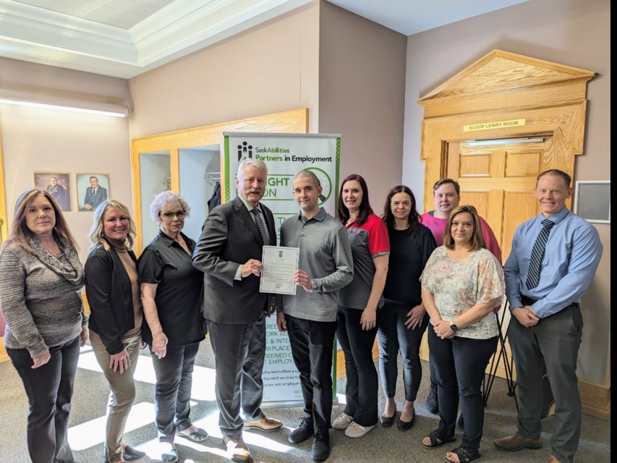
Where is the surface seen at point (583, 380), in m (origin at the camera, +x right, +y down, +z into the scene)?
(2.16, 1.17, 3.31)

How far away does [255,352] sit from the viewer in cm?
289

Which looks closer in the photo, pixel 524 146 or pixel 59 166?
pixel 524 146

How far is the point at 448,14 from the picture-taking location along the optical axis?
3.71m

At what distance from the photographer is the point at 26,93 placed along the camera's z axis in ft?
15.5

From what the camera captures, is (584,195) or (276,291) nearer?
(276,291)

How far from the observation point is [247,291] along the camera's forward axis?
2.44 meters

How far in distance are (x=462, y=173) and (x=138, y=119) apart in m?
4.19

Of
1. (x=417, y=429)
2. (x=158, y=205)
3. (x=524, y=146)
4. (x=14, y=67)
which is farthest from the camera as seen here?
(x=14, y=67)

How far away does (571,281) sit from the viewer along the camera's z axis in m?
2.41

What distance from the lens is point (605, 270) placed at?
319 cm

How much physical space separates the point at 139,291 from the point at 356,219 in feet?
4.55

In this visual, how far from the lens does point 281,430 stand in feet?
9.67

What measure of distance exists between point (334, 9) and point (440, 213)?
197 cm

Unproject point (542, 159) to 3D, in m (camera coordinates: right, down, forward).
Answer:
(1.92, -0.59, 3.45)

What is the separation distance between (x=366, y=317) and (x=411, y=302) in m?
0.37

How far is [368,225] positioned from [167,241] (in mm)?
1233

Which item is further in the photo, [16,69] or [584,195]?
[16,69]

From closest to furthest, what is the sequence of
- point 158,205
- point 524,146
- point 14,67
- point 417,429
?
point 158,205
point 417,429
point 524,146
point 14,67

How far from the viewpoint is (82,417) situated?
10.3 ft

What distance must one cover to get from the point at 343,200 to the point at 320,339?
0.90 metres

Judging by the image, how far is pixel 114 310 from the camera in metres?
2.19

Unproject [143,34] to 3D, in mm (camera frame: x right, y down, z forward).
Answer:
(-1877, -2242, 4726)
